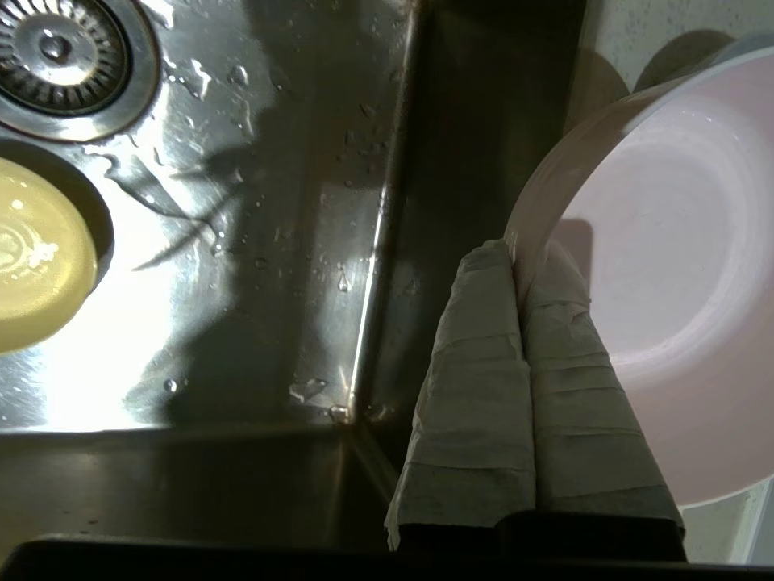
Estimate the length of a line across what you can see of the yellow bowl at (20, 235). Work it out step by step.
Actual size ~ 12.2 cm
Edge pixels: (20, 165), (20, 349)
Size in pixels = 349 - 165 = 184 px
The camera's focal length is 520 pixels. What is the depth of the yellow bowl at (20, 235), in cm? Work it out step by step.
Depth = focal length * actual size / size in pixels = 520 * 12.2 / 184 = 34.5 cm
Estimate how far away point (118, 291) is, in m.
0.380
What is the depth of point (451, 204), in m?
0.366
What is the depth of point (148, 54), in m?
0.358
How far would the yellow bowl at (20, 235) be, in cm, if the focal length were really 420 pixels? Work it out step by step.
Depth = focal length * actual size / size in pixels = 420 * 12.2 / 184 = 27.8 cm
